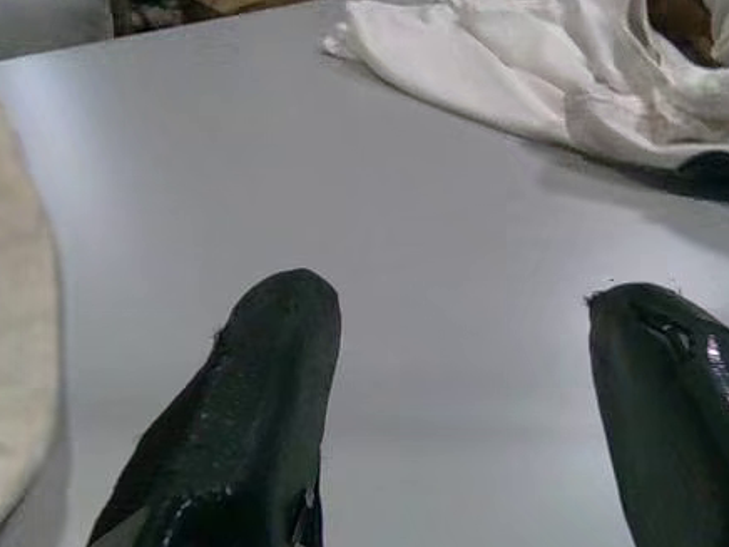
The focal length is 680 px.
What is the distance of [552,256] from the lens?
349 mm

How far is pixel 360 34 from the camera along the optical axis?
60.9cm

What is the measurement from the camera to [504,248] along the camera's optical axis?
35.7cm

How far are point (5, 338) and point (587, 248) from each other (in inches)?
11.02

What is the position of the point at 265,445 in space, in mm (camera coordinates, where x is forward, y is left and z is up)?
(64, 9, -16)

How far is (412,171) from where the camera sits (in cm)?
43.5

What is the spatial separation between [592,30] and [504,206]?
250 mm

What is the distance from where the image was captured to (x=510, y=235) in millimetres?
368

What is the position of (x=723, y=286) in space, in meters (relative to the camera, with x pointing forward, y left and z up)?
(0.319, -0.173, -0.007)

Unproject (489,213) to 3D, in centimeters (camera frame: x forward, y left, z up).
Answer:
(38.8, -7.2, 3.4)

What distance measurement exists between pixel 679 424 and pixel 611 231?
31.6cm

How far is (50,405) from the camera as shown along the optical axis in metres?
0.271

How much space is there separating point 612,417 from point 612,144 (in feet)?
1.145

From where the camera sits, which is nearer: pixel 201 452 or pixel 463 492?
pixel 201 452

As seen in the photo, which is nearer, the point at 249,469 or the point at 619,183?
the point at 249,469

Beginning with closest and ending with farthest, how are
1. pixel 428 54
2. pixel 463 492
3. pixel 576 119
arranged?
pixel 463 492
pixel 576 119
pixel 428 54

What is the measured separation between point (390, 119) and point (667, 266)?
0.804 feet

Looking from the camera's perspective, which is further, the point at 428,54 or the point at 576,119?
the point at 428,54

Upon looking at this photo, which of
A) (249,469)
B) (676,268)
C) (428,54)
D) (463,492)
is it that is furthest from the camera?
(428,54)

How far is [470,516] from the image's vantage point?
0.732ft

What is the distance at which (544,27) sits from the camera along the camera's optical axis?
58.4 centimetres

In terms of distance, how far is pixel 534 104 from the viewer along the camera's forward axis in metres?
0.484
